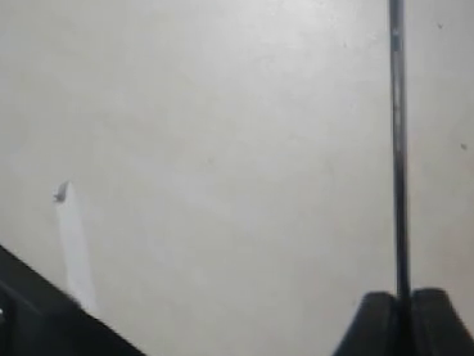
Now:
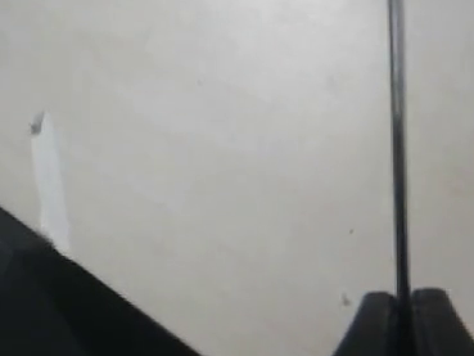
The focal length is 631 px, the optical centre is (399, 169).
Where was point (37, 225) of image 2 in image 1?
[65, 286]
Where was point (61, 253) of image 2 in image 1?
[86, 313]
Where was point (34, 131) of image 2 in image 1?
[58, 200]
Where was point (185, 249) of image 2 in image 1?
[202, 314]
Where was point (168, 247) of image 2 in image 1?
[187, 311]
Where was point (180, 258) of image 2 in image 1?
[198, 323]
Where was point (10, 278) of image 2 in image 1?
[42, 339]
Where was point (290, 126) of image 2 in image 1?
[295, 203]
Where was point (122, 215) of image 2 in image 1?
[143, 280]
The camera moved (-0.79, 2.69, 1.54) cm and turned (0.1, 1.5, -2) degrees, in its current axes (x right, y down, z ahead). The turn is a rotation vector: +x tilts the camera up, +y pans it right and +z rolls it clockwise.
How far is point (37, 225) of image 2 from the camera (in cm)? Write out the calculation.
In image 1: (65, 286)
Lens distortion: too large to triangulate
Depth ≈ 30.3 cm
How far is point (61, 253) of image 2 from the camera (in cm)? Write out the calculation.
In image 1: (86, 313)
Lens distortion: small
With the camera's turn undone = (86, 313) rotated by (-0.1, -1.5, 2) degrees = (60, 305)
Disparity in y = 305 - 253 = 52 px
Pixels from centre = 305 - 169 = 136 px
Depth = (focal length × move down - pixels from centre × move ahead) / disparity = (631 × 2.69 - 136 × 1.54) / 52 = (1697.39 - 209.44) / 52 = 1487.95 / 52 = 28.6 cm
